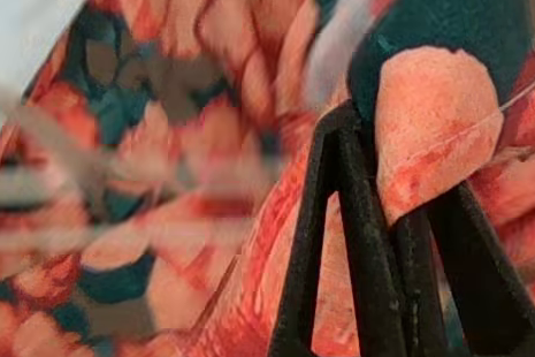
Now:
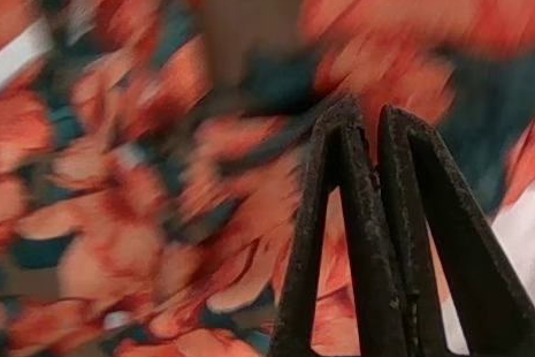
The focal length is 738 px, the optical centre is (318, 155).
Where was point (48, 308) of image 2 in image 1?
[145, 345]
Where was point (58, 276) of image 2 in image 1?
[147, 307]
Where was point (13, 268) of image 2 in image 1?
[92, 307]
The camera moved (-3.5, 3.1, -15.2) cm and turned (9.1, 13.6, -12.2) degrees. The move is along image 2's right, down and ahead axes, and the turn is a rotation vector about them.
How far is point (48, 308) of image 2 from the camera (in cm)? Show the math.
Same point in image 1: (145, 345)
Lens distortion: small
Without the rotation = (145, 345) rotated by (-9.1, -13.6, 12.2) degrees = (-127, 434)
Parallax in x = -127 - 48 = -175 px
Pixels from centre = -127 - 318 = -445 px
Depth = (focal length * move right - pixels from centre * move ahead) / parallax = (738 * (-3.5) - (-445) * (-15.2)) / (-175) = (-2583 - 6764) / (-175) = -9347 / (-175) = 53.4 cm
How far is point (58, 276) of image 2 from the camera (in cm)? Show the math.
Same point in image 1: (147, 307)
Lens distortion: small
Without the rotation = (147, 307) rotated by (-9.1, -13.6, 12.2) degrees = (-112, 389)
Parallax in x = -112 - 58 = -170 px
Pixels from centre = -112 - 318 = -430 px
Depth = (focal length * move right - pixels from centre * move ahead) / parallax = (738 * (-3.5) - (-430) * (-15.2)) / (-170) = (-2583 - 6536) / (-170) = -9119 / (-170) = 53.6 cm
